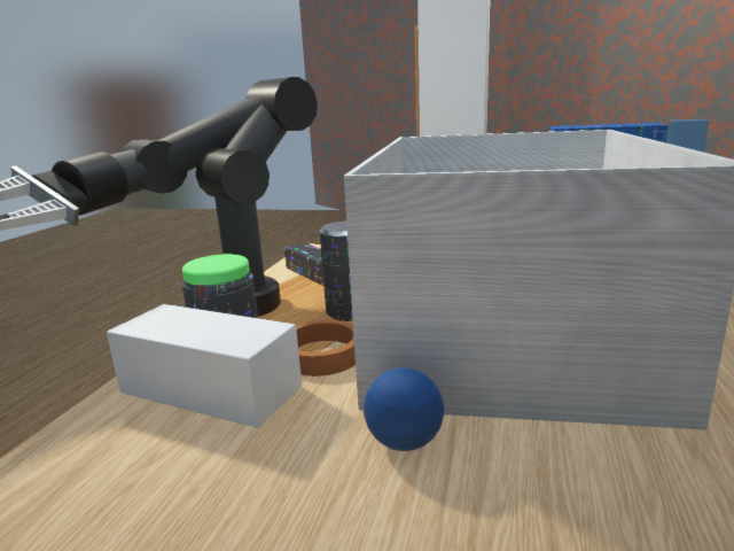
**Question:** If I'm looking through this camera, how far away is the box at (208, 362) (m)?
**Answer:** The depth of the box at (208, 362) is 0.470 m.

**Question:** What's the camera's distance to the ball at (404, 409) (m)?
**Answer:** In this image, the depth of the ball at (404, 409) is roughly 0.398 m.

**Question:** does the camera sit more than 0.63 m from the surface at (367, 249)
True or false?
**Answer:** False

